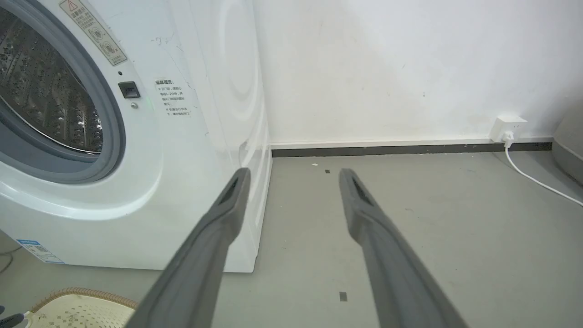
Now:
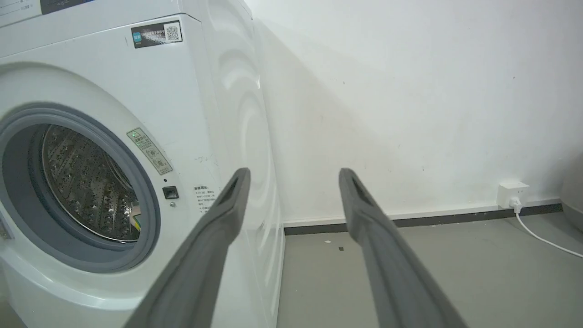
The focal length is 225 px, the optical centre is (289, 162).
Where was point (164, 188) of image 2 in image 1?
[120, 84]
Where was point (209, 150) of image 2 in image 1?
[169, 28]
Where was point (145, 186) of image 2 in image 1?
[97, 82]
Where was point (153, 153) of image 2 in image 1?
[98, 34]
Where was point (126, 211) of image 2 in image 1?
[96, 123]
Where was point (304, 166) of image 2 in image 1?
[296, 84]
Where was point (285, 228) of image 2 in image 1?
[272, 150]
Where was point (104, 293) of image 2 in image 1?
[78, 204]
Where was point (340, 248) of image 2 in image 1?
[327, 171]
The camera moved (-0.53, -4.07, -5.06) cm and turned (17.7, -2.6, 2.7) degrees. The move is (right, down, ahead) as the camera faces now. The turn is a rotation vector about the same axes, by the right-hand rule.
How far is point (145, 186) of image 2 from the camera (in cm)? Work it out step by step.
Match in image 1: (97, 82)
Lens distortion: too large to triangulate
Estimated depth: about 36.8 cm
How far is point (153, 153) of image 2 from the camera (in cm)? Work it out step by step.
Match in image 1: (98, 34)
Lens distortion: too large to triangulate
Estimated depth: about 34.8 cm
